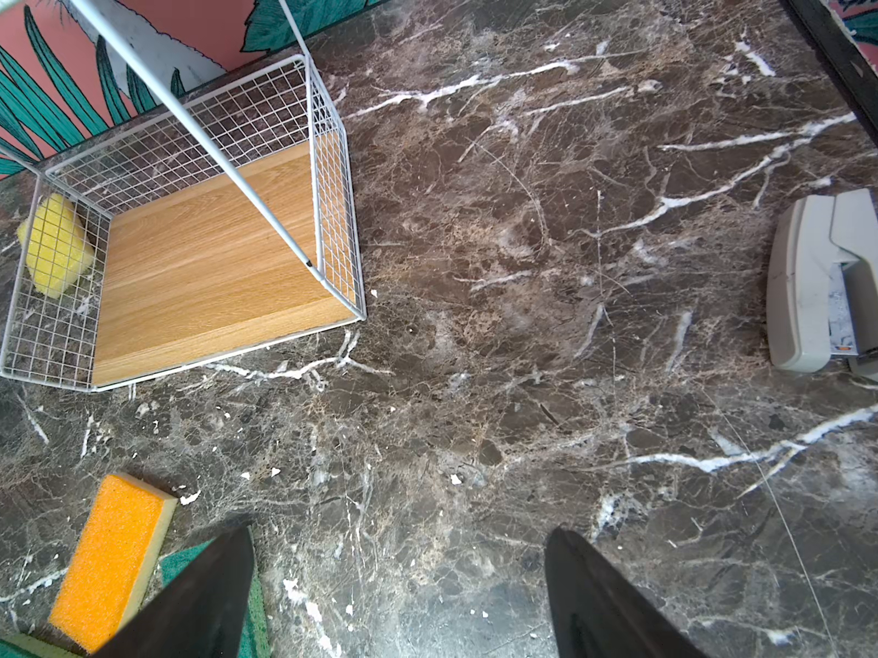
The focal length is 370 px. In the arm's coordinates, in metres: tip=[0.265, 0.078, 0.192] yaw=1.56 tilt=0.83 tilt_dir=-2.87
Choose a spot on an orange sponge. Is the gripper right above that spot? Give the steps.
Orange sponge: pixel (112, 563)
Going straight down, the gripper lands at: (473, 501)
Gap right in the picture ≈ -0.296 m
Gap up in the picture ≈ -0.052 m
Picture right, in the arm's axes = (cos(yaw), sin(yaw)) = (cos(1.56), sin(1.56)) = (0.011, 1.000)
Picture up, in the arm's axes = (-sin(yaw), cos(yaw)) = (-1.000, 0.011)
Move = gap right · picture right + gap up · picture up = -0.296 · (0.011, 1.000) + (-0.052) · (-1.000, 0.011) = (0.049, -0.297) m
New position = tip + move = (0.265, 0.078) + (0.049, -0.297) = (0.314, -0.219) m
Distance to move = √(0.049² + (-0.297)²) = 0.301 m
Lined up (within 0.02 m)? 0.301 ≥ 0.02, so no
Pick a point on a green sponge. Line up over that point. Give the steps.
Green sponge: pixel (255, 624)
Going straight down, the gripper lands at: (473, 501)
Gap right in the picture ≈ -0.160 m
Gap up in the picture ≈ -0.083 m
Picture right, in the arm's axes = (cos(yaw), sin(yaw)) = (cos(1.56), sin(1.56)) = (0.011, 1.000)
Picture up, in the arm's axes = (-sin(yaw), cos(yaw)) = (-1.000, 0.011)
Move = gap right · picture right + gap up · picture up = -0.160 · (0.011, 1.000) + (-0.083) · (-1.000, 0.011) = (0.081, -0.161) m
New position = tip + move = (0.265, 0.078) + (0.081, -0.161) = (0.346, -0.083) m
Distance to move = √(0.081² + (-0.161)²) = 0.180 m
Lined up to begin with (within 0.02 m)? 0.180 ≥ 0.02, so no
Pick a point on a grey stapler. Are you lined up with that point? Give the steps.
Grey stapler: pixel (833, 298)
Going straight down, the gripper lands at: (473, 501)
Gap right in the picture ≈ 0.216 m
Gap up in the picture ≈ 0.110 m
Picture right, in the arm's axes = (cos(yaw), sin(yaw)) = (cos(1.56), sin(1.56)) = (0.011, 1.000)
Picture up, in the arm's axes = (-sin(yaw), cos(yaw)) = (-1.000, 0.011)
Move = gap right · picture right + gap up · picture up = 0.216 · (0.011, 1.000) + 0.110 · (-1.000, 0.011) = (-0.108, 0.217) m
New position = tip + move = (0.265, 0.078) + (-0.108, 0.217) = (0.157, 0.295) m
Distance to move = √((-0.108)² + 0.217²) = 0.242 m
Lined up (within 0.02 m)? 0.242 ≥ 0.02, so no
